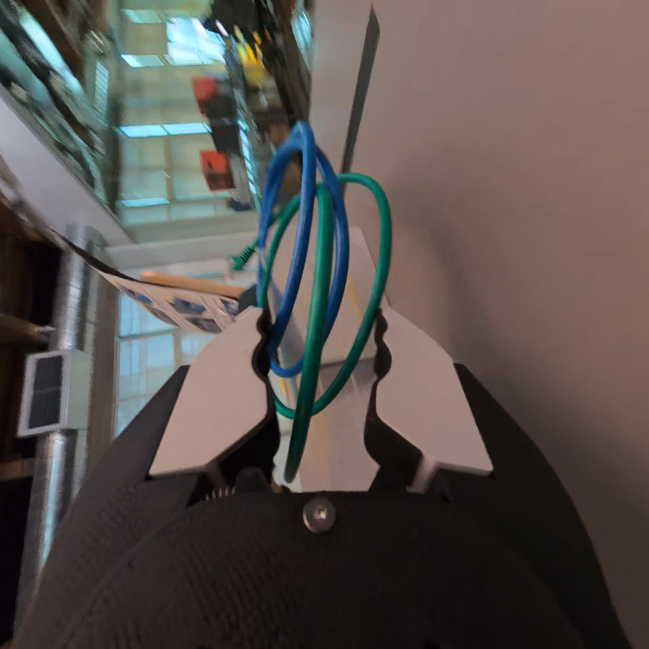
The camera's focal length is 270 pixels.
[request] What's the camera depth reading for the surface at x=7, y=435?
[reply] 2.6 metres
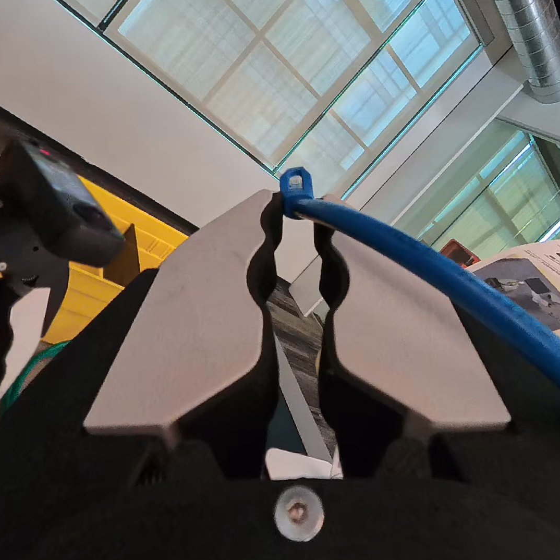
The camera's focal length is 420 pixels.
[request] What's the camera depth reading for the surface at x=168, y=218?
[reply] 3.2 metres
